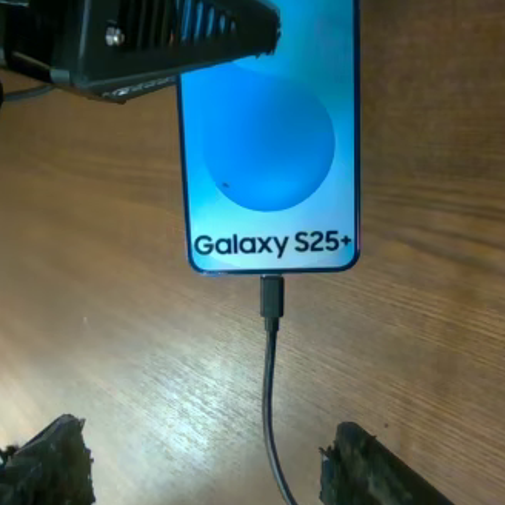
Query: Hey, is the phone within 6 centimetres of your fingertips right now?
Result: No.
